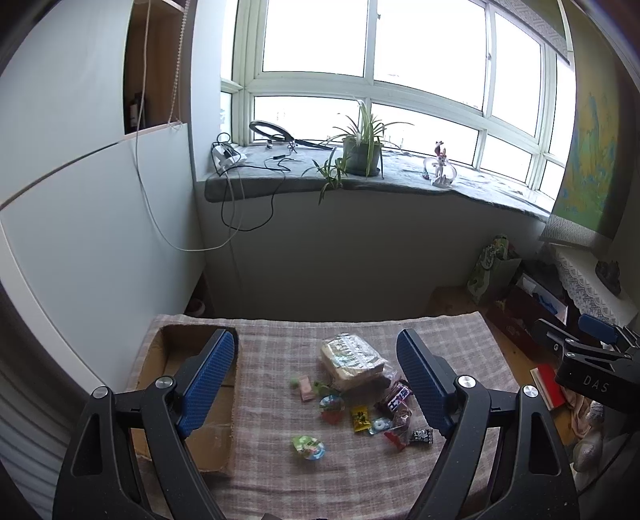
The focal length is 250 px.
farther one between point (123, 183) and point (196, 303) ... point (196, 303)
point (447, 127) depth (from camera) (m) ... 1.276
3D distance between point (123, 183) and point (447, 127) (m) ... 1.731
point (128, 178) distance to camera (m) ... 0.365
